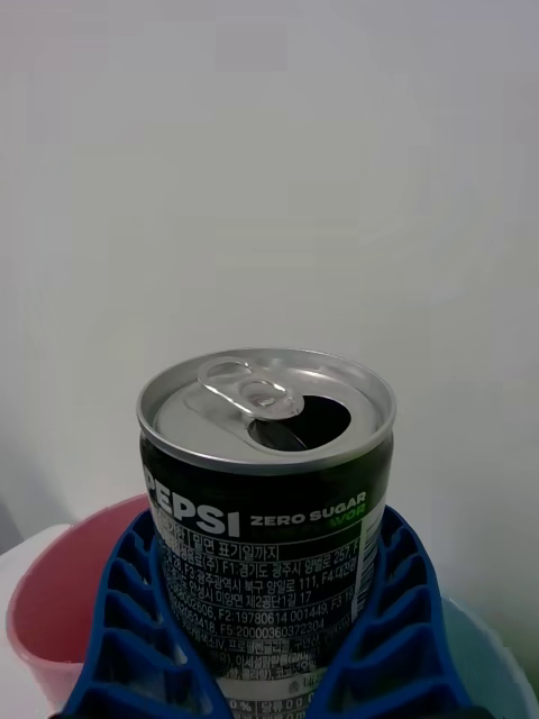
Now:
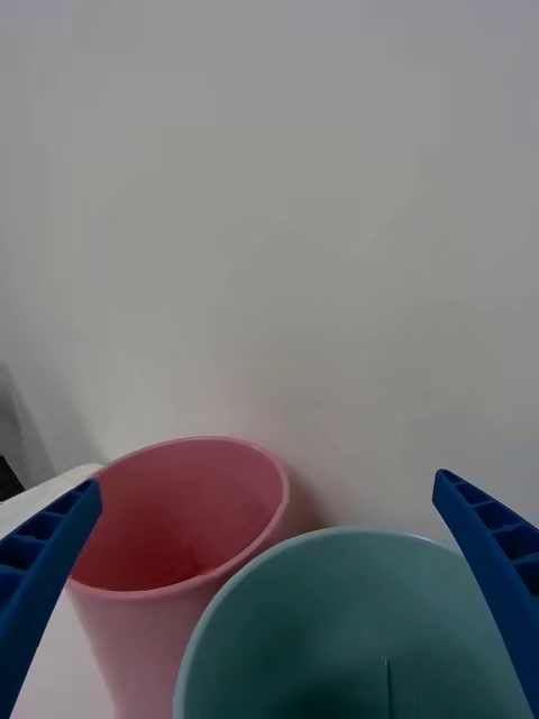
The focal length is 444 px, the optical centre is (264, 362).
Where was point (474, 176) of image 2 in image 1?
[366, 249]
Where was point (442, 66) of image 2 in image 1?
[329, 163]
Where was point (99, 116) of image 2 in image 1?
[44, 196]
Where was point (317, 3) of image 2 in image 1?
[225, 111]
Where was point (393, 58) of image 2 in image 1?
[291, 156]
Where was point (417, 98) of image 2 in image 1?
[313, 187]
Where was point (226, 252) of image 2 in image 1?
[171, 315]
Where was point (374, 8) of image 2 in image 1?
[271, 117]
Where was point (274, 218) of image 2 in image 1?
[210, 285]
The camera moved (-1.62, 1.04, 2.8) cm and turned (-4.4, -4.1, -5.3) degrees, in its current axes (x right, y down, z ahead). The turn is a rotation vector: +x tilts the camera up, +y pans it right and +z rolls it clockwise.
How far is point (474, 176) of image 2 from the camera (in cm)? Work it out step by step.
Same point in image 1: (366, 249)
Lens distortion: small
With the camera's turn undone = (366, 249) rotated by (4.4, 4.1, 5.3) degrees = (415, 221)
Parallax in x = 415 - 474 = -59 px
Pixels from centre = 415 - 264 = 151 px
Depth = (focal length * move right - pixels from centre * move ahead) / parallax = (444 * (-1.62) - 151 * 2.8) / (-59) = (-719.28 - 422.8) / (-59) = -1142.08 / (-59) = 19.4 cm
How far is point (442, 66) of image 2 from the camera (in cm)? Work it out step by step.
Same point in image 1: (329, 163)
Lens distortion: too large to triangulate
Depth ≈ 17.9 cm
